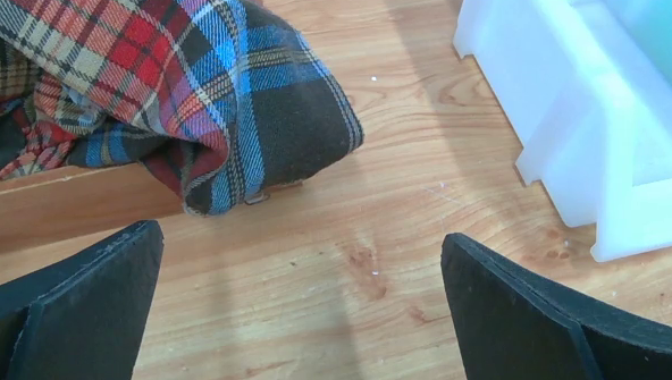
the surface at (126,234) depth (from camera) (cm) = 13
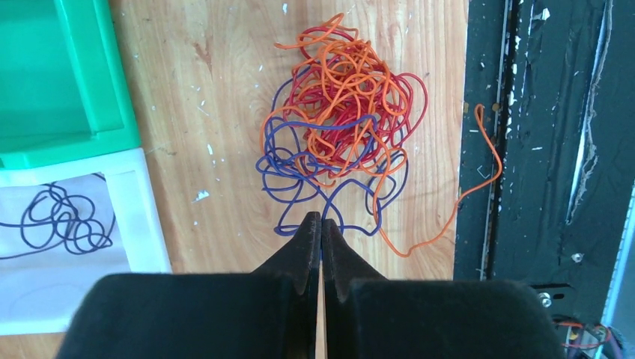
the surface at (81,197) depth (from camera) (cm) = 28
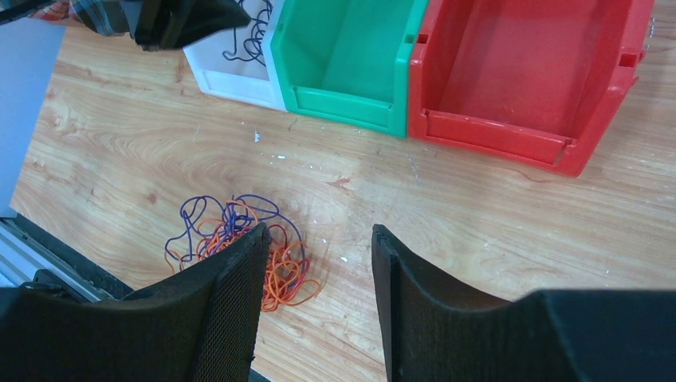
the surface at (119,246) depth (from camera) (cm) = 45
